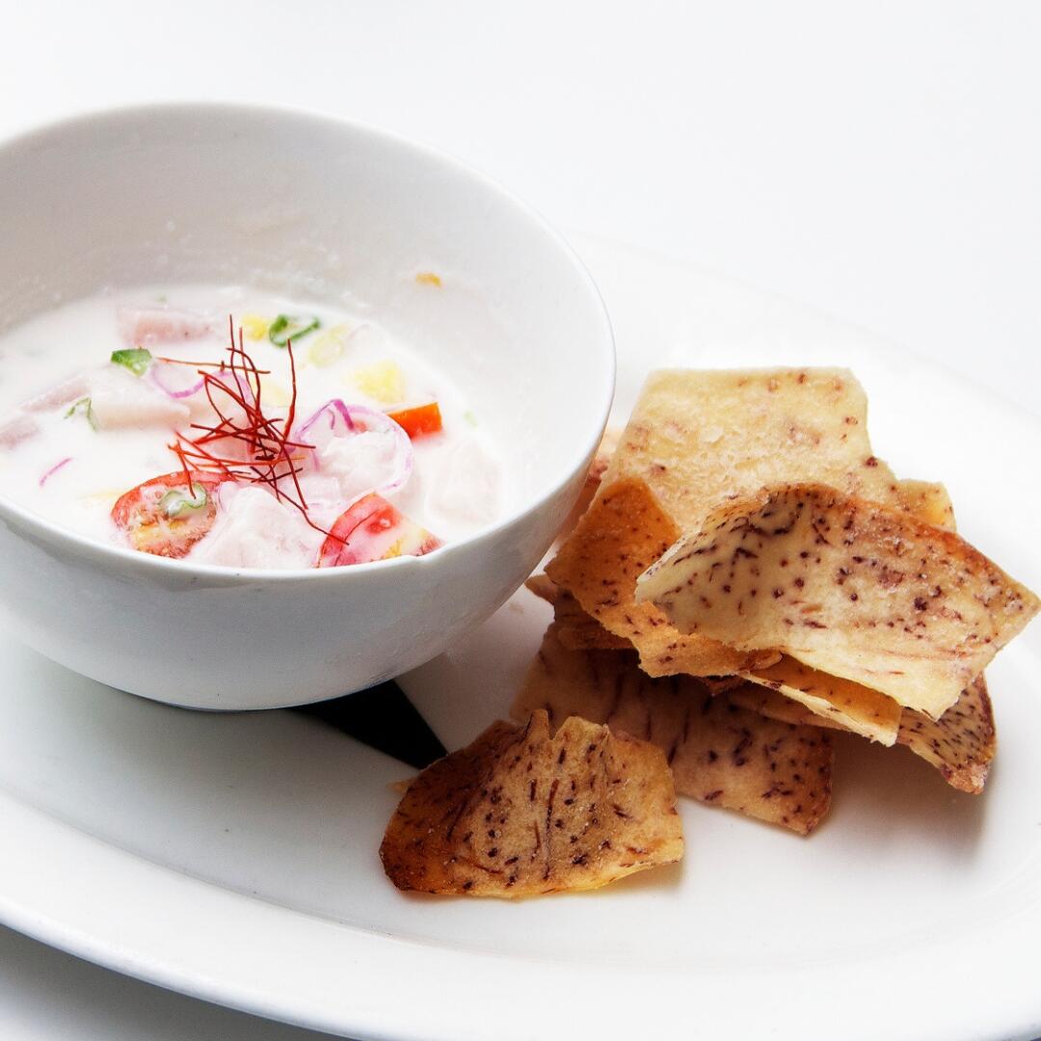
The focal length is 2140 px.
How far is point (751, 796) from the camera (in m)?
0.405
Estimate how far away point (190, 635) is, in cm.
35.5
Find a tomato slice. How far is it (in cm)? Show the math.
Location: (374, 535)
Edge pixels: (322, 544), (440, 539)
Apparent size = sqrt((440 - 322)^2 + (544 - 539)^2) = 118 px
Actual size: about 2.2 cm
Depth = focal length * actual size / apparent size = 2140 * 2.2 / 118 = 39.9 cm
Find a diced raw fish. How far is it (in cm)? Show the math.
Location: (131, 402)
Edge pixels: (88, 389), (187, 417)
Apparent size = sqrt((187 - 88)^2 + (417 - 389)^2) = 103 px
Actual size: about 2.1 cm
Depth = focal length * actual size / apparent size = 2140 * 2.1 / 103 = 43.6 cm
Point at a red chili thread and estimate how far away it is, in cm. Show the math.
Location: (245, 428)
Edge pixels: (228, 315), (324, 534)
Apparent size = sqrt((324 - 228)^2 + (534 - 315)^2) = 239 px
Actual size: about 4.7 cm
Depth = focal length * actual size / apparent size = 2140 * 4.7 / 239 = 42.1 cm
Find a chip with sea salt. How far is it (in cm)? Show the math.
Location: (700, 475)
Edge pixels: (581, 606), (837, 368)
Apparent size = sqrt((837 - 581)^2 + (606 - 368)^2) = 350 px
Actual size: about 6.9 cm
Depth = focal length * actual size / apparent size = 2140 * 6.9 / 350 = 42.2 cm
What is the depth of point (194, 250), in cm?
46.4
